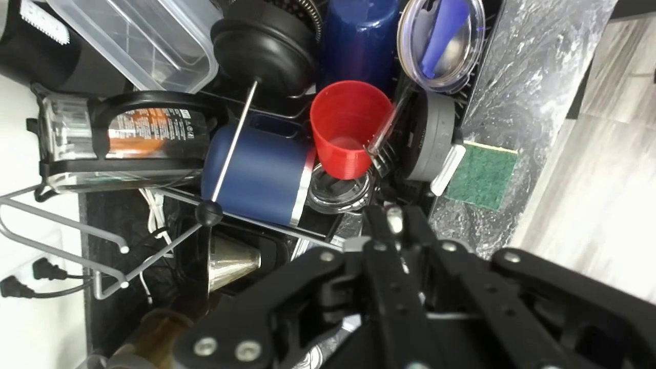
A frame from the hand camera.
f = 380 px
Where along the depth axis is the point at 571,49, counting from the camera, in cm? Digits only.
44

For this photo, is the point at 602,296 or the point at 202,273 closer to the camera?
point at 602,296

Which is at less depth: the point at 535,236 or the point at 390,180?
point at 390,180

